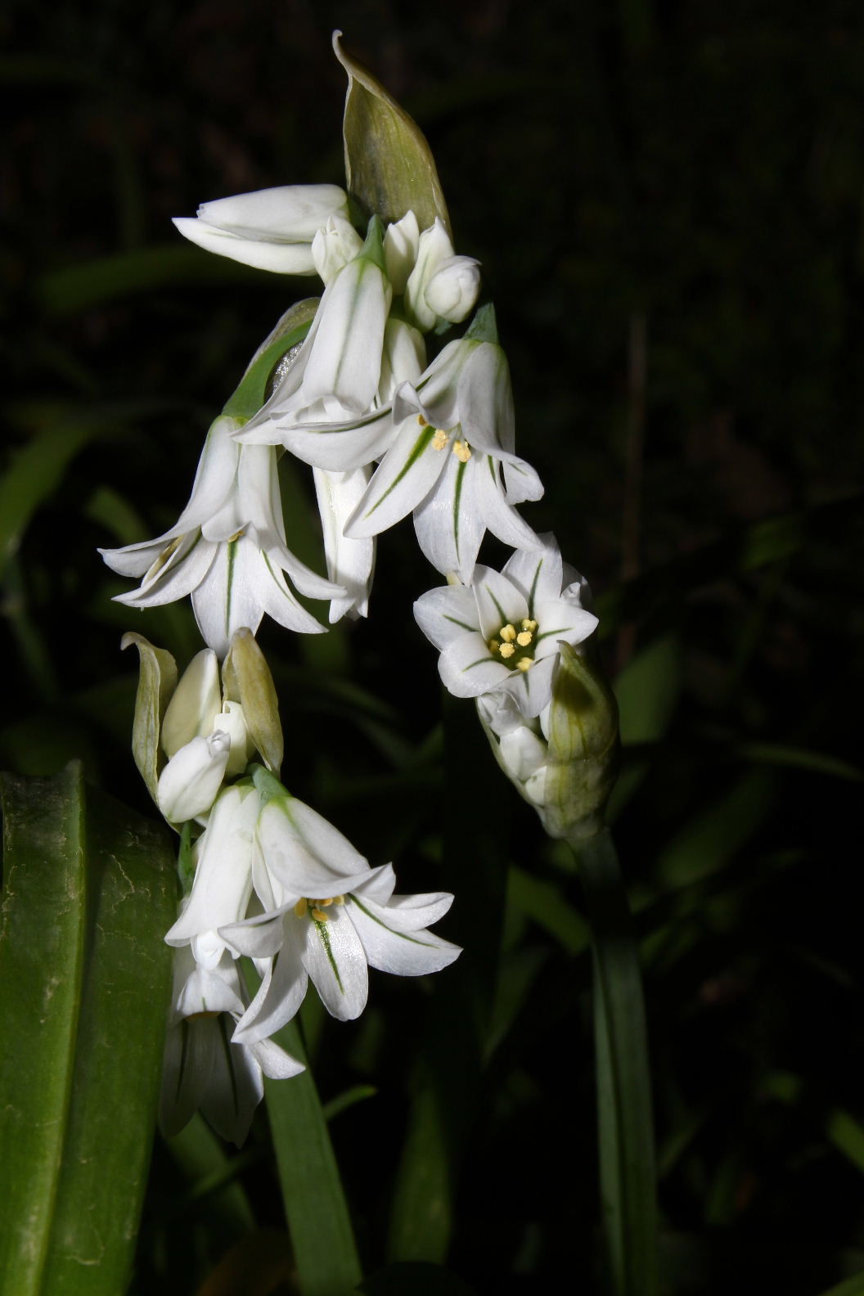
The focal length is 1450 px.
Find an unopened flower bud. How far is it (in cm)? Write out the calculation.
Position in the image: (579, 749)
Edge pixels: (571, 840), (582, 656)
Apparent size = √((582 - 571)² + (840 - 656)²) = 184 px
Actual size ≈ 1.5 cm
Depth = focal length × actual size / apparent size = 1450 × 1.5 / 184 = 11.8 cm
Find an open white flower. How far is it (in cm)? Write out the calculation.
Position in the image: (227, 550)
Edge pixels: (224, 417), (224, 654)
Apparent size = 654 - 417 = 237 px
Actual size ≈ 2.1 cm
Depth = focal length × actual size / apparent size = 1450 × 2.1 / 237 = 12.8 cm
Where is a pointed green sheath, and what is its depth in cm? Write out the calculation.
Position in the image: (385, 153)
Edge pixels: (333, 33), (421, 228)
Apparent size = √((421 - 333)² + (228 - 33)²) = 214 px
Actual size ≈ 1.9 cm
Depth = focal length × actual size / apparent size = 1450 × 1.9 / 214 = 12.9 cm
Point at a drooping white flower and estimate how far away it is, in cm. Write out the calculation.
Position in the image: (452, 461)
Edge pixels: (437, 568), (473, 337)
Apparent size = √((473 - 437)² + (568 - 337)²) = 234 px
Actual size ≈ 2.1 cm
Depth = focal length × actual size / apparent size = 1450 × 2.1 / 234 = 13.0 cm
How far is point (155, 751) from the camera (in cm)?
11.9
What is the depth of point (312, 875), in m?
0.113
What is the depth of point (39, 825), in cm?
11.5
